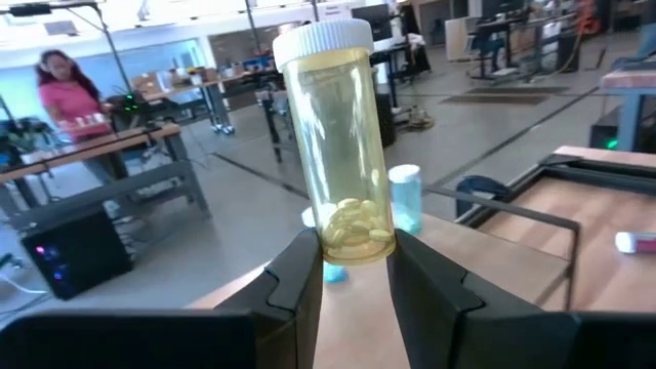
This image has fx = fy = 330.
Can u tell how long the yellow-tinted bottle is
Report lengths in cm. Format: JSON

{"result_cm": 6.7}

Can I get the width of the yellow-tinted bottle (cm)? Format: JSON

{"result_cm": 2.4}

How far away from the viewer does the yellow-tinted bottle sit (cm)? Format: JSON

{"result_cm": 9.4}

